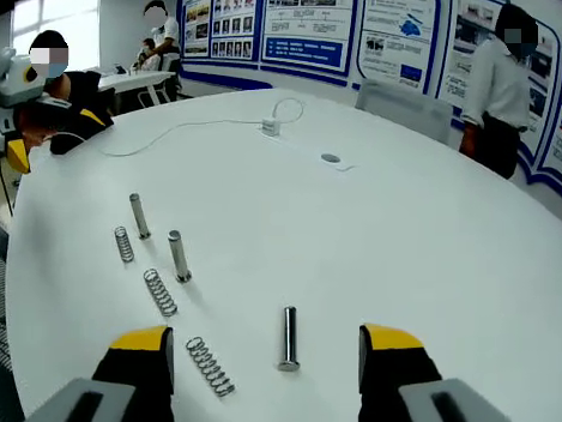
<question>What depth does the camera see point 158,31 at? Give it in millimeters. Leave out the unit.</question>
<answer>2016</answer>
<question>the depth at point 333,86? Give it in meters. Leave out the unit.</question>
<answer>2.202</answer>
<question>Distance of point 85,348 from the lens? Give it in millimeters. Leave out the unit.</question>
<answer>148</answer>
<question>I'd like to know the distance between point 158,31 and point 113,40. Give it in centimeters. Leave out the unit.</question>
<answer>194.2</answer>
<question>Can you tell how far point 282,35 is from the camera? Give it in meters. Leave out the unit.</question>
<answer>2.289</answer>
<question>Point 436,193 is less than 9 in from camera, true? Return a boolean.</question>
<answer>False</answer>
